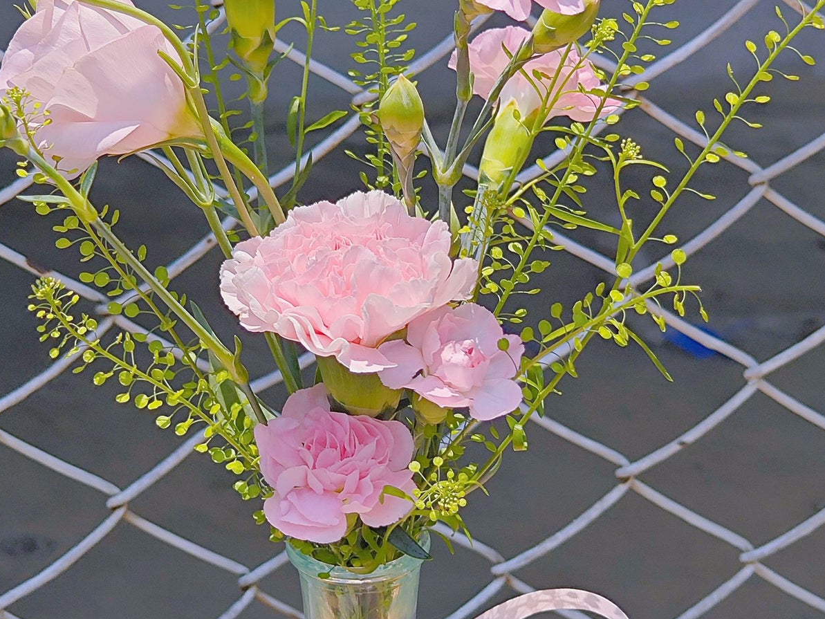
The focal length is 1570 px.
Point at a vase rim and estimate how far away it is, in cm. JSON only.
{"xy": [353, 575], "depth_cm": 45.6}
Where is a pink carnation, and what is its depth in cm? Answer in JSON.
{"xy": [345, 276], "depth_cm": 40.1}
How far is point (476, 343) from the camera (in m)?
0.416
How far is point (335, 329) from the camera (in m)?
0.398
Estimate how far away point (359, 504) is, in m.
0.416
